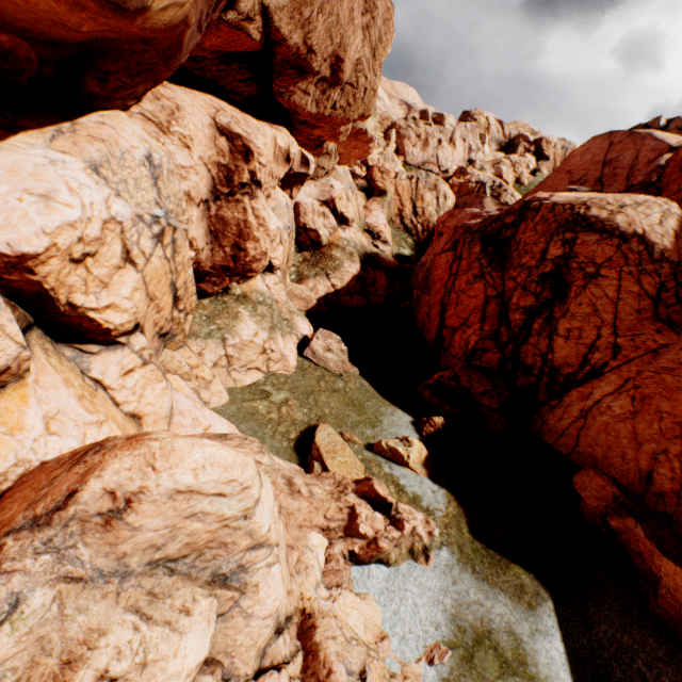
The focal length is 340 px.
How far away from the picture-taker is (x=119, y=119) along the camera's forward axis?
9.80 metres

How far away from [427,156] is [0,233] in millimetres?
58554

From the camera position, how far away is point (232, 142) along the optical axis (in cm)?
1406

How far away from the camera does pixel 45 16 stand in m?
5.96

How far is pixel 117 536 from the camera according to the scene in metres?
5.13

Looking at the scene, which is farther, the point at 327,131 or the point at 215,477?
the point at 327,131

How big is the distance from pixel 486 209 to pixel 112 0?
82.4 feet

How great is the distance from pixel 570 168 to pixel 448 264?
2989 centimetres

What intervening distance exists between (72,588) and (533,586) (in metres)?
12.5

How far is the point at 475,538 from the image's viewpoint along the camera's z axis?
12359 mm

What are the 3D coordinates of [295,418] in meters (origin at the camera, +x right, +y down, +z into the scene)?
(-2.11, 3.59, 15.86)

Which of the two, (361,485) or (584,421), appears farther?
(584,421)

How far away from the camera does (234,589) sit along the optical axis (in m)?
6.36

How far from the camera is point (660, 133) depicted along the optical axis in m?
33.6

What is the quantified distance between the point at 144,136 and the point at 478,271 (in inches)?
702

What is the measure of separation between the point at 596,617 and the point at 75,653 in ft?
44.0

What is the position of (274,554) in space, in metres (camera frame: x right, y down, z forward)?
(-1.39, 4.44, 7.09)

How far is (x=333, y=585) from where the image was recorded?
9711 mm

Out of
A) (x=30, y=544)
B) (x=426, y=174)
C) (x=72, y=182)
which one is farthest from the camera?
(x=426, y=174)

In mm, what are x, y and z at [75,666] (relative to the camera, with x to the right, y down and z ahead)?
(-3402, 4166, 4363)

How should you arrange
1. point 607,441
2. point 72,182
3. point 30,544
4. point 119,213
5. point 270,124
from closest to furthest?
point 30,544 → point 72,182 → point 119,213 → point 607,441 → point 270,124

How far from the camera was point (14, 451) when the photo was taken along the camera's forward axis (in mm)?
6301

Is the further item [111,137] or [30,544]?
[111,137]
